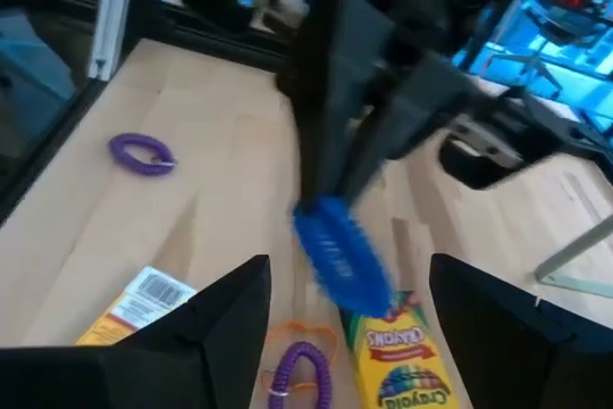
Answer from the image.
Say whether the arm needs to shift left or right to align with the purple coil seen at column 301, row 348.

left

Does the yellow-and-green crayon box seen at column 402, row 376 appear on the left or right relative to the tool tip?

right

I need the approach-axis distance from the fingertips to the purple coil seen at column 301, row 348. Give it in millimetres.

about 103 millimetres

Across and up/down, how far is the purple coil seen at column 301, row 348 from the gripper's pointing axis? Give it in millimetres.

left by 26 millimetres and down by 126 millimetres

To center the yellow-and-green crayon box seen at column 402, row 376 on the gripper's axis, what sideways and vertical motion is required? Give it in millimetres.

right by 46 millimetres and down by 157 millimetres

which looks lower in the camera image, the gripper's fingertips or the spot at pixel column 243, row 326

the spot at pixel column 243, row 326

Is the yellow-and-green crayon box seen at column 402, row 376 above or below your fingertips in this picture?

below

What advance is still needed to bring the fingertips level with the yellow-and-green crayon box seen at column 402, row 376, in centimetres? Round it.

about 11 centimetres

